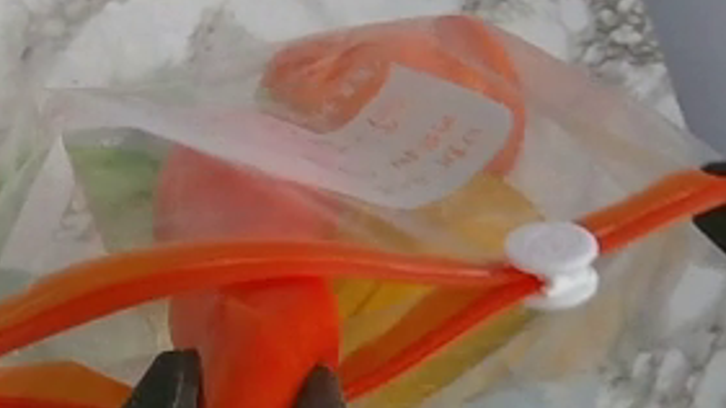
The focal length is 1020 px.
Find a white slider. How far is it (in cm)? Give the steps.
Location: (554, 251)
Opposite edges: (551, 223), (551, 311)
Apparent size = 311 − 223 = 88 px
True size ≈ 1.6 cm
Depth = focal length × true size / apparent size = 1020 × 1.6 / 88 = 18.5 cm
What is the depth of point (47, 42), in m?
0.395
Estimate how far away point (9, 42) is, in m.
0.384
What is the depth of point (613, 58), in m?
0.668
